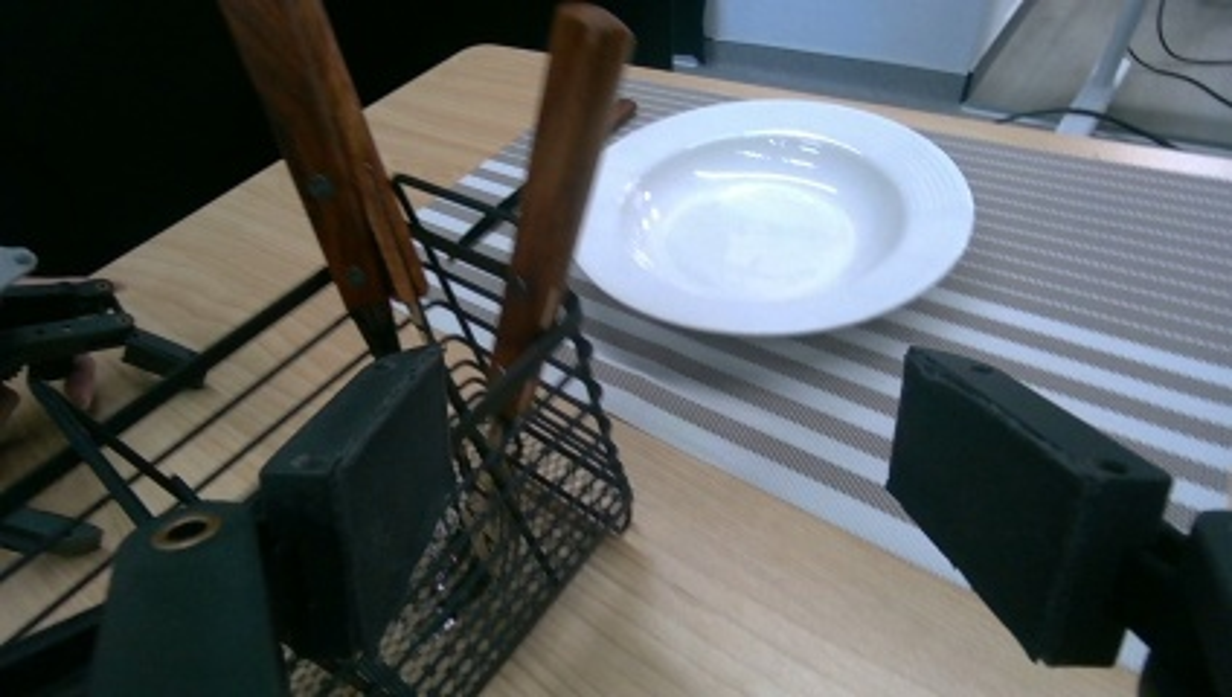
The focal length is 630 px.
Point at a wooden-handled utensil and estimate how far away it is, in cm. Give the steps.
Location: (274, 42)
Endpoints: (295, 181), (373, 148)
Apparent size = sqrt((373 - 295)**2 + (181 - 148)**2) = 85 px
Actual size ~ 2.3 cm
Distance = focal length * actual size / apparent size = 630 * 2.3 / 85 = 17.0 cm
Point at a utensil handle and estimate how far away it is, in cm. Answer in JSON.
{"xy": [591, 39], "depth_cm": 11.5}
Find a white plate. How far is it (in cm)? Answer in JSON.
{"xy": [780, 210], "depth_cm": 37.5}
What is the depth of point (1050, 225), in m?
0.343
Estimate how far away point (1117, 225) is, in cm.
33.6
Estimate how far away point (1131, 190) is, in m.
0.353
